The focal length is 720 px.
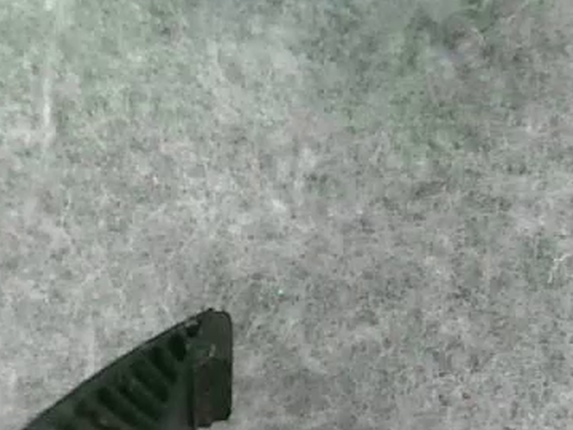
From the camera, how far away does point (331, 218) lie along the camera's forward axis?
13.8 cm

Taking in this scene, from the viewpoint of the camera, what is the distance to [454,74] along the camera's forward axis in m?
0.143

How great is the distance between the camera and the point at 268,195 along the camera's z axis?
0.445 ft

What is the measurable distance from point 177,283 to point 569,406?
0.082 meters

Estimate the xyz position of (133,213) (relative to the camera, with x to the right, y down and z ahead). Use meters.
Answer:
(-0.028, 0.000, 0.132)

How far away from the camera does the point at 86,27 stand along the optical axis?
13.2 centimetres

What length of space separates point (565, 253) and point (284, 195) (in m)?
0.059

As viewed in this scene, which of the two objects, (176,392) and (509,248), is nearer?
(176,392)

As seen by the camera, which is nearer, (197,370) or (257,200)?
(197,370)

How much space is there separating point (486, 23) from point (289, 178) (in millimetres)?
51

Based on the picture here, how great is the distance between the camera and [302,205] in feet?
0.449

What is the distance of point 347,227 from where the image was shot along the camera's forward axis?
13.9 centimetres

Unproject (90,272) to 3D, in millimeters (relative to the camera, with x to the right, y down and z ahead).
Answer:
(-36, 11, 131)

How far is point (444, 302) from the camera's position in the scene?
14.2 centimetres

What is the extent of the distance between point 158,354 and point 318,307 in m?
0.036

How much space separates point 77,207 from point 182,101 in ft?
0.090

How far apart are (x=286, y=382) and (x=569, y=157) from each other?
0.073 meters

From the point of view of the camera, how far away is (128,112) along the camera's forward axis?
132mm

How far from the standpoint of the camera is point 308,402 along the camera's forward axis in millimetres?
137

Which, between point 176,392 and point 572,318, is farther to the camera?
point 572,318

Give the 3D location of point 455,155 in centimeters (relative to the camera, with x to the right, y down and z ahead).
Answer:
(3.3, -1.2, 14.3)
